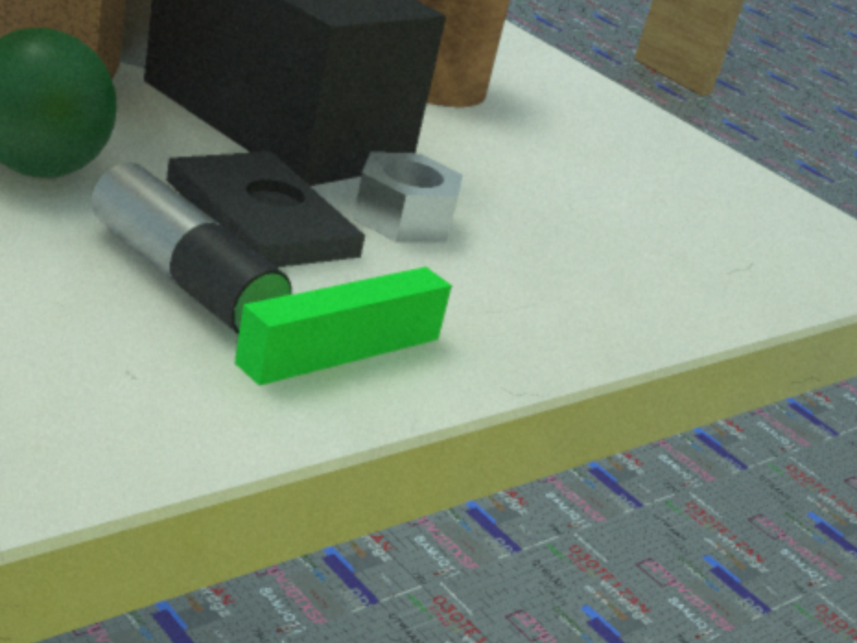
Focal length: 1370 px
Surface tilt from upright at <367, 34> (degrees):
1 degree
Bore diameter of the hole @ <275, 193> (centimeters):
1.9 cm
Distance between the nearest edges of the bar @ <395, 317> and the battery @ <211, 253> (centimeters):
0.8 cm
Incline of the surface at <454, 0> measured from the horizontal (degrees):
90 degrees
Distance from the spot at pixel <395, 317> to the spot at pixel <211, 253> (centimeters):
5.4 cm
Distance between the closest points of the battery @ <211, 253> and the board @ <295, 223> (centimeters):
1.3 cm
